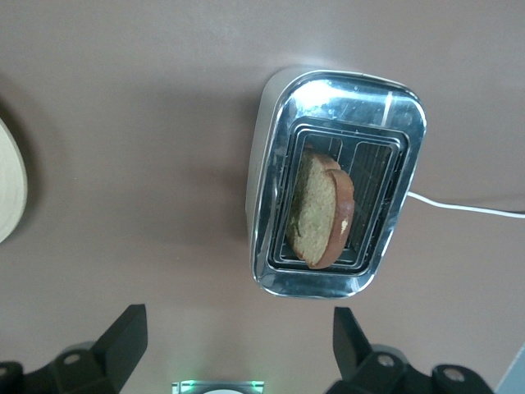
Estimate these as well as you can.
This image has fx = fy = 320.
Input: Give the horizontal offset in the image from the fingertips to the toaster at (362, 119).
Output: From here, 10.2 cm right.
Input: Test item: indicate whether the bread is located left or right of the gripper.
Output: Right, no doubt.
Input: The toaster: still ahead of the fingertips after they advance 8 cm in the direction they face? (yes/no)
Output: yes
Input: How far forward must the end effector still travel before its fingertips come level with the bread?
Output: Estimated 13.4 cm.
